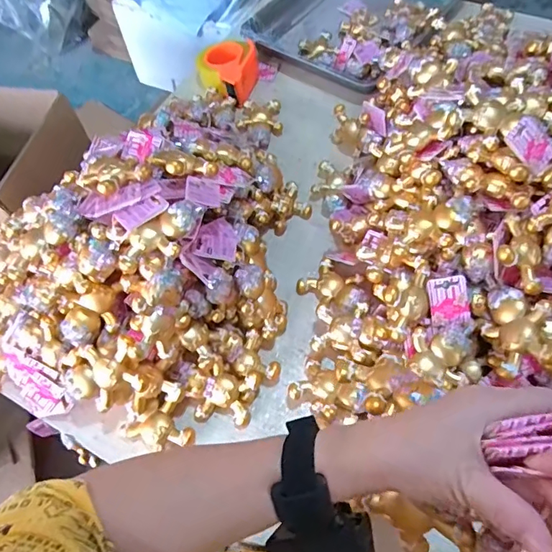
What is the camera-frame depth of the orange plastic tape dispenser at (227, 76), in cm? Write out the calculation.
Edges: (240, 41), (240, 105)
Real size across the view ≈ 12.9 cm
Size in the image = 105 - 41 = 64 px
Focal length ≈ 480 px
Distance = focal length × real size / size in the image = 480 × 12.9 / 64 = 96.8 cm
